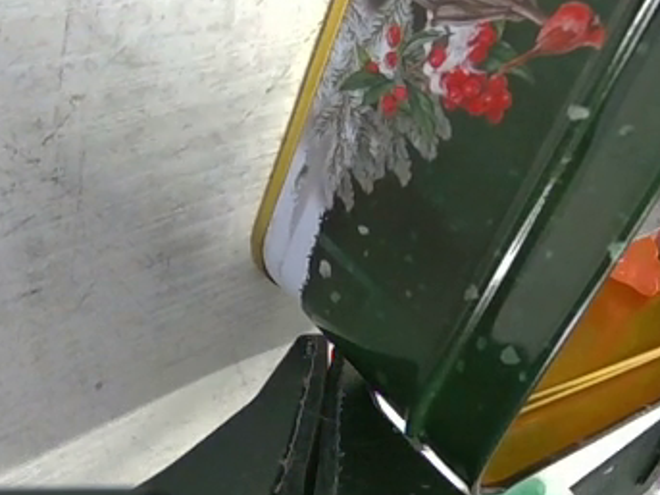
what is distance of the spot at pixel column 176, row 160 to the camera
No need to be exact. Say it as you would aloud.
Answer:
Four inches.
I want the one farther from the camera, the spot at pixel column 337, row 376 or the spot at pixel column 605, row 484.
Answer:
The spot at pixel column 605, row 484.
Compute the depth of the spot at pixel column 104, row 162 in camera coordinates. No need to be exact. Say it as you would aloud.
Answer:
Four inches.
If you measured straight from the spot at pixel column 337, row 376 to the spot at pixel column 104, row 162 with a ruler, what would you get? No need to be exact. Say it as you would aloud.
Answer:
Two inches.
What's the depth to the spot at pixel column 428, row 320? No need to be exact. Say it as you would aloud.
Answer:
Four inches.
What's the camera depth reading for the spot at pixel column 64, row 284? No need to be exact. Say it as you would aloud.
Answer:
Four inches.
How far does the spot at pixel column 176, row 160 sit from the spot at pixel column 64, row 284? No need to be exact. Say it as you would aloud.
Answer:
One inch.
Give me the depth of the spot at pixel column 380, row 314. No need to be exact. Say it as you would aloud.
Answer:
Five inches.
